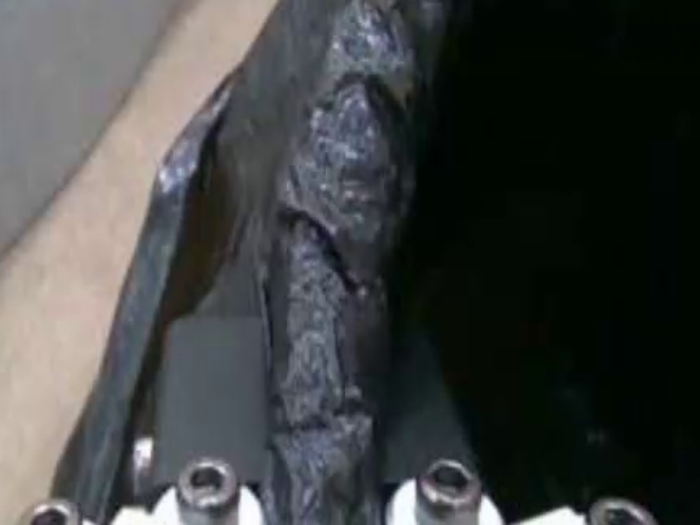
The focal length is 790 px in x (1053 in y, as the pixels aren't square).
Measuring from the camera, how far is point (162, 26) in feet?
2.869

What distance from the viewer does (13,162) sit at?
66.0 centimetres

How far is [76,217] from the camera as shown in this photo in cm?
70.2

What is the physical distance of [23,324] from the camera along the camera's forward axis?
0.619m

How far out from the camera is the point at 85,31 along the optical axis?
72.9 cm

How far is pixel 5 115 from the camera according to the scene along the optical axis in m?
0.642

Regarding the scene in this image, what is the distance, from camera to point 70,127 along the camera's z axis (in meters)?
0.725

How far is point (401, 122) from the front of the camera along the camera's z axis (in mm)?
100

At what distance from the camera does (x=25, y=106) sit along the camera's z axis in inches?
26.11
